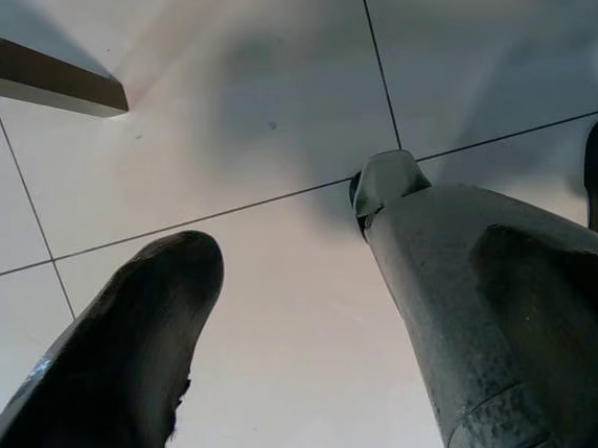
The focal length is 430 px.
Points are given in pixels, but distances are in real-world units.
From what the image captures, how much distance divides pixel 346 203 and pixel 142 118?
0.300m

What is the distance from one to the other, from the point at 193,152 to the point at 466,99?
0.373 m

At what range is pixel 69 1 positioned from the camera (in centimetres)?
57.1

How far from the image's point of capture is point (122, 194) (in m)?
0.601

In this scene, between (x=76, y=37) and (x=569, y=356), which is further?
(x=76, y=37)

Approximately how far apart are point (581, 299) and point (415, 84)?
1.780 ft

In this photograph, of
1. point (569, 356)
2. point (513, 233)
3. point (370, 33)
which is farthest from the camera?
point (370, 33)

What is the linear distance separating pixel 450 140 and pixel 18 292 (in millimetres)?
652

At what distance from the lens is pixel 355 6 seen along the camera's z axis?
54.6 cm

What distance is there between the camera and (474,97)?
21.83 inches

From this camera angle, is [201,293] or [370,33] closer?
[201,293]

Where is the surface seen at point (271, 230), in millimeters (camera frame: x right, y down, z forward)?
(-38, 9, 594)

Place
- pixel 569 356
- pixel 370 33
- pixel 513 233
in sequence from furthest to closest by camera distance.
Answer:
pixel 370 33 > pixel 513 233 > pixel 569 356

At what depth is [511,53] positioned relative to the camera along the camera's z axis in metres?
0.544

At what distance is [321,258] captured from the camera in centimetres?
59.2

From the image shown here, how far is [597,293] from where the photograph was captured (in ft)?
0.214

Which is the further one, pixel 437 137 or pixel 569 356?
pixel 437 137

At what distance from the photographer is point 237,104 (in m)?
0.572

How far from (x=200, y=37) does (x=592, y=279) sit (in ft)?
1.923

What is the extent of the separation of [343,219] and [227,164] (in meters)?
0.176

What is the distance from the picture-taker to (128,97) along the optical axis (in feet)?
1.909

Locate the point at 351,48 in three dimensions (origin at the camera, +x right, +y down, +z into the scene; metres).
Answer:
(0.069, -0.230, 0.553)

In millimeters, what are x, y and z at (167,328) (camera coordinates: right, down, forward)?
(-23, 18, 75)
